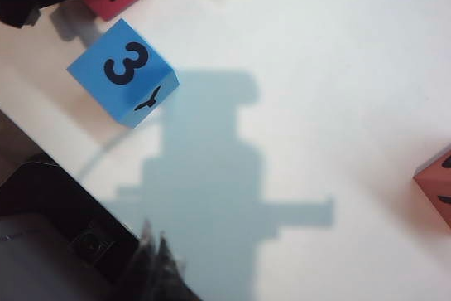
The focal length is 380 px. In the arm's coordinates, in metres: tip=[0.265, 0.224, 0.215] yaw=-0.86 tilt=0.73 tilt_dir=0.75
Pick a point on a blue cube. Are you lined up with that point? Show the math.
Blue cube: at (121, 70)
Going straight down, the gripper lands at: (191, 195)
Gap right in the picture ≈ -0.045 m
Gap up in the picture ≈ 0.081 m
Picture right, in the arm's axes = (cos(yaw), sin(yaw)) = (cos(-0.86), sin(-0.86)) = (0.652, -0.758)
Picture up, in the arm's axes = (-sin(yaw), cos(yaw)) = (0.758, 0.652)
Move = gap right · picture right + gap up · picture up = -0.045 · (0.652, -0.758) + 0.081 · (0.758, 0.652) = (0.032, 0.087) m
Goal = tip + move = (0.265, 0.224) + (0.032, 0.087) = (0.297, 0.311) m
Length of the move = √(0.032² + 0.087²) = 0.093 m
Lined up (within 0.02 m)? 0.093 ≥ 0.02, so no
